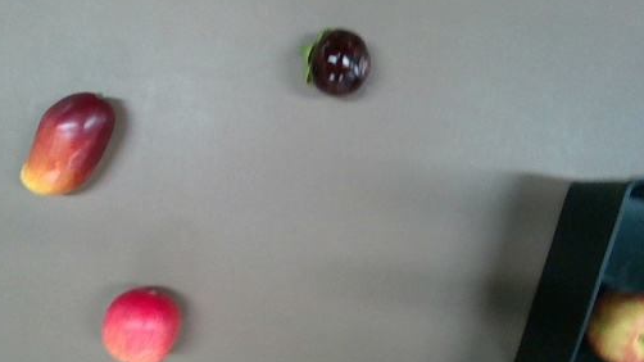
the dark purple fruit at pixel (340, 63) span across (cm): 5.8
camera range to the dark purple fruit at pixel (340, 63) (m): 0.452
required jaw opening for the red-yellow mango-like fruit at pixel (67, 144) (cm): 6.6
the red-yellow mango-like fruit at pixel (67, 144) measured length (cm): 11.0
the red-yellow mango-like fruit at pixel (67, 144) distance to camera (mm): 480
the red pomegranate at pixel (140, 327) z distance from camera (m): 0.491
